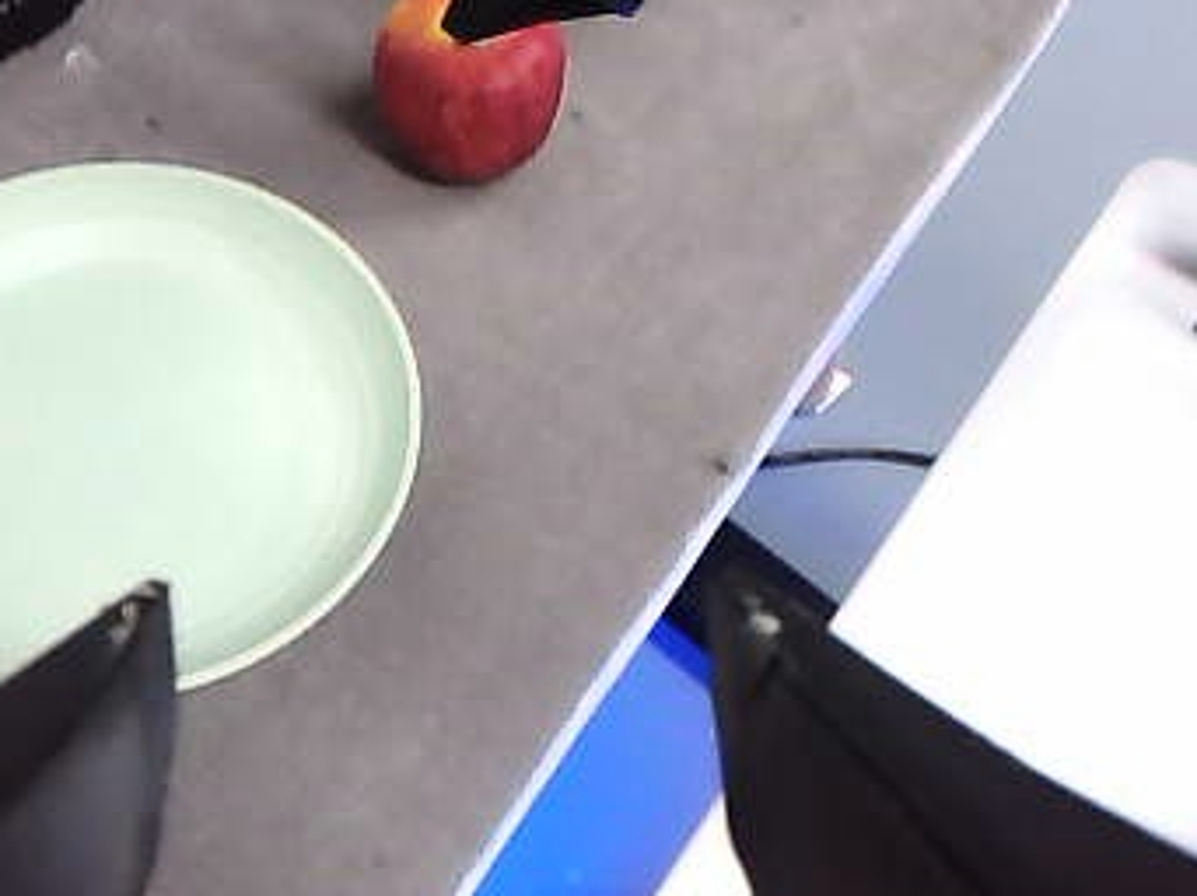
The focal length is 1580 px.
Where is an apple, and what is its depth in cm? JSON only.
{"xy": [470, 113], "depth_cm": 56.2}
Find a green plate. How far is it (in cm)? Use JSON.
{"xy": [113, 376], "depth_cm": 53.1}
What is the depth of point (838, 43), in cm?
64.7
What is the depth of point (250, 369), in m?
0.536
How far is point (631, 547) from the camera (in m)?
0.516
